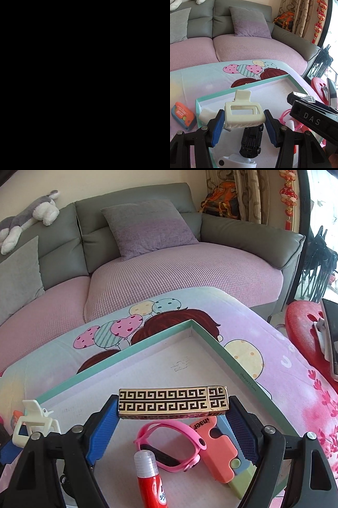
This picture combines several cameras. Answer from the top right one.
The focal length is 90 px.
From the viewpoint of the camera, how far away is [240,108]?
113 mm

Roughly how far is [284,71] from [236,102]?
0.301 m

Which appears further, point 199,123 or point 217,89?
point 217,89

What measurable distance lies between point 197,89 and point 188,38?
69.9 cm

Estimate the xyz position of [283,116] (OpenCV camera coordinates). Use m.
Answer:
(0.067, 0.072, 0.177)

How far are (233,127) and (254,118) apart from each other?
0.028 metres

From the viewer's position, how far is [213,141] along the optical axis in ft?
0.198

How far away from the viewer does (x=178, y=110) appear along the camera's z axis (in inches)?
4.98

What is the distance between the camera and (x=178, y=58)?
0.294m

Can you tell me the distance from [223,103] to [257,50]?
1.299 ft

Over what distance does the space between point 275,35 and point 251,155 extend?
1.156m

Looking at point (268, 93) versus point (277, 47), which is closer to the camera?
point (268, 93)

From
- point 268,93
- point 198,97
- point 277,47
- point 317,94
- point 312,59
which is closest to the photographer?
point 198,97

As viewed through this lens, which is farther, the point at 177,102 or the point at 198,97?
the point at 198,97

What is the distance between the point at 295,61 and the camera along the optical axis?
2.087ft

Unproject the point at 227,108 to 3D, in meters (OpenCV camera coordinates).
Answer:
(-0.033, 0.031, 0.102)

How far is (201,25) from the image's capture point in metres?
0.574

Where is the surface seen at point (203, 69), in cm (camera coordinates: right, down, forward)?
(-17.4, -5.5, 26.6)

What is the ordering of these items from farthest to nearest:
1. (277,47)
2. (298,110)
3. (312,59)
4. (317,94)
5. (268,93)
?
(312,59) → (277,47) → (317,94) → (268,93) → (298,110)

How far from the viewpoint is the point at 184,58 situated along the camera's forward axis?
308 mm

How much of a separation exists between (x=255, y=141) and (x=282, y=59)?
0.539m

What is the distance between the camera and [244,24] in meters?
0.649

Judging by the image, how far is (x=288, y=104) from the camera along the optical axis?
0.232 metres
